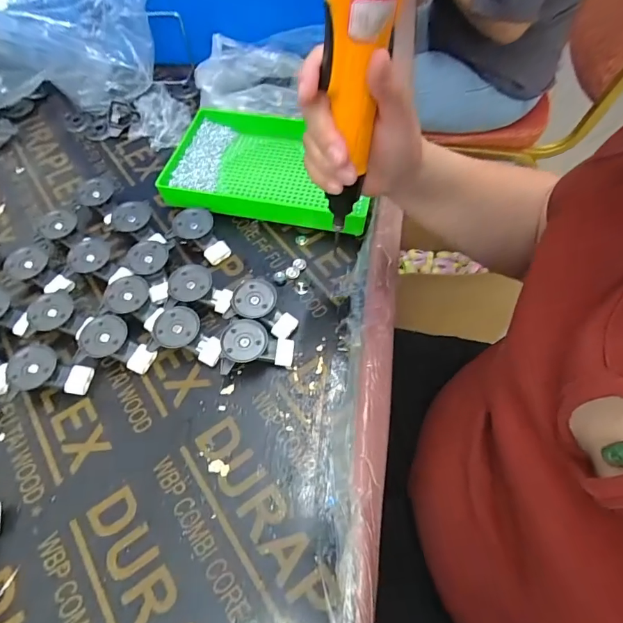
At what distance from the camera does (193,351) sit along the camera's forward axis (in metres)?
0.399

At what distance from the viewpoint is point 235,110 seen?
54.5 cm

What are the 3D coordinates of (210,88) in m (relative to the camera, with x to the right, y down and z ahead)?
(-0.128, -0.281, 0.529)

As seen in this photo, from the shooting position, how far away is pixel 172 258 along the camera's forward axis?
0.472m

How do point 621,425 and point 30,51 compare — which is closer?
point 621,425

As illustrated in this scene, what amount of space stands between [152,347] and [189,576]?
19.3 centimetres

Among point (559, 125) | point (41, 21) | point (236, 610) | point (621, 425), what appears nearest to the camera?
point (621, 425)

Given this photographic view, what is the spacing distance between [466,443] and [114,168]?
52.7 cm

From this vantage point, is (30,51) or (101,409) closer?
(101,409)

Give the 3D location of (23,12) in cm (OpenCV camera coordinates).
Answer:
(-37.7, -39.2, 54.9)

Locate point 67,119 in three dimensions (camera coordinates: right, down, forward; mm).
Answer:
(-354, -277, 607)

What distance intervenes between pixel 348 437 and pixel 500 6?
78.5cm

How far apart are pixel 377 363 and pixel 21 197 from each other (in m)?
0.495

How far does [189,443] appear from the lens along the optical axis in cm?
36.8

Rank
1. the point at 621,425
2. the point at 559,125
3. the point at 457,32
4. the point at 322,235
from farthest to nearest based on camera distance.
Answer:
the point at 559,125, the point at 457,32, the point at 322,235, the point at 621,425

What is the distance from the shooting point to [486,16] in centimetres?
72.9

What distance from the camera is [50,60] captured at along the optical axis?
586 mm

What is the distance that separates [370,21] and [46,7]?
1.790 ft

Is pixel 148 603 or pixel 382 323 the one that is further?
pixel 382 323

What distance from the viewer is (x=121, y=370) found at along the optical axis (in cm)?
40.4

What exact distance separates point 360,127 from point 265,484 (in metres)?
0.288

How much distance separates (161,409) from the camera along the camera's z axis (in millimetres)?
384

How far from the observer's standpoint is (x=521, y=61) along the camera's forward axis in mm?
920
